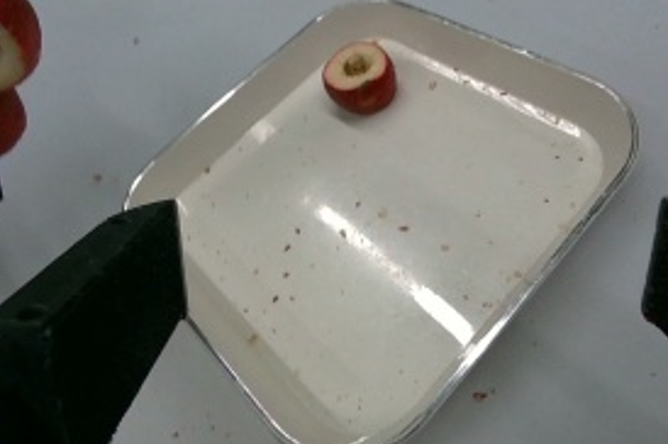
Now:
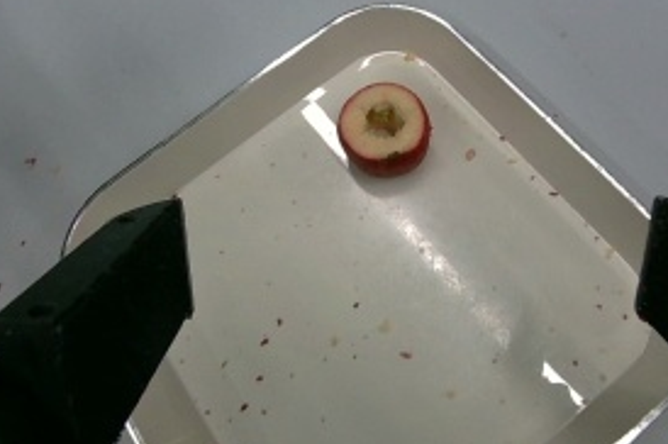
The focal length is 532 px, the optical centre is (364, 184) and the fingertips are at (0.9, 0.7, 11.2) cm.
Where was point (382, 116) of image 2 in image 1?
[355, 65]
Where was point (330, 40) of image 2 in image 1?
[313, 36]
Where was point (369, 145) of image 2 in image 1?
[346, 81]
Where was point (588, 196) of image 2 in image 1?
[531, 84]
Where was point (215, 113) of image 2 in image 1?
[231, 97]
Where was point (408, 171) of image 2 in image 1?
[385, 106]
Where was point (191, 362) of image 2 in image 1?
[229, 277]
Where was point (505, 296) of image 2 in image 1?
[478, 170]
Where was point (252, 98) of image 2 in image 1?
[257, 87]
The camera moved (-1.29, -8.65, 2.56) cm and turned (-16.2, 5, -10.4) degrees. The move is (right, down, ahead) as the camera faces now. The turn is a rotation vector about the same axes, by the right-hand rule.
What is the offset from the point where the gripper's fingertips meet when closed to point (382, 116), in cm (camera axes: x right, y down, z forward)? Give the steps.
Match in image 1: (355, 65)
Lens distortion: small
Corrected for the turn = (355, 65) rotated by (16.2, -5, 10.4) degrees = (344, -113)
Shift in y = -113 − 116 = -229 px
Pixels from centre = -113 − 184 = -297 px
Depth = (focal length × move down − pixels from centre × move ahead) ÷ shift = (532 × (-8.65) − (-297) × 2.56) ÷ (-229) = (-4601.8 − (-760.32)) ÷ (-229) = -3841.48 ÷ (-229) = 16.8 cm
Right of the camera = (x − centre x) × depth ÷ focal length = (382 − 364) × 16.8 ÷ 532 = 0.6 cm
Down from the camera = (y − centre y) × depth ÷ focal length = (116 − 184) × 16.8 ÷ 532 = -2.1 cm
From the fingertips = (right, down, depth) − fingertips = (0.6, -2.1, 16.8) − (0.9, 0.7, 11.2) = (-0.3, -2.8, 5.6) cm
Would the fingertips close on that exact spot? no
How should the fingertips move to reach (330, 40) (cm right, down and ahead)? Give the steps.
Match in image 1: (313, 36)
Lens distortion: small
Corrected for the turn = (313, 36) rotated by (16.2, -5, 10.4) degrees = (302, -160)
Shift in y = -160 − 40 = -200 px
Pixels from centre = -160 − 184 = -344 px
Depth = (focal length × move down − pixels from centre × move ahead) ÷ shift = (532 × (-8.65) − (-344) × 2.56) ÷ (-200) = (-4601.8 − (-880.64)) ÷ (-200) = -3721.16 ÷ (-200) = 18.6 cm
Right of the camera = (x − centre x) × depth ÷ focal length = (330 − 364) × 18.6 ÷ 532 = -1.2 cm
Down from the camera = (y − centre y) × depth ÷ focal length = (40 − 184) × 18.6 ÷ 532 = -5.0 cm
From the fingertips = (right, down, depth) − fingertips = (-1.2, -5.0, 18.6) − (0.9, 0.7, 11.2) = (-2.1, -5.7, 7.4) cm
Would the fingertips close on that exact spot? no
